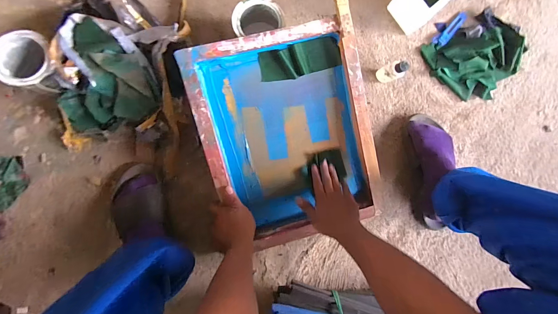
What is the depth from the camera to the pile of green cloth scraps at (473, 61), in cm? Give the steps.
Edges: (432, 76), (519, 28)
True span across the line of sight ≈ 26.4 cm
Apparent span = √((519 − 432)² + (76 − 28)²) = 99 px
Focal length ≈ 300 px
Depth = focal length × true span ÷ apparent span = 300 × 26.4 ÷ 99 = 80.0 cm
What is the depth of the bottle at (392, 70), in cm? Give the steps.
Edges: (376, 79), (409, 64)
True span across the line of sight ≈ 8.9 cm
Apparent span = √((409 − 376)² + (79 − 64)²) = 36 px
Depth = focal length × true span ÷ apparent span = 300 × 8.9 ÷ 36 = 74.2 cm
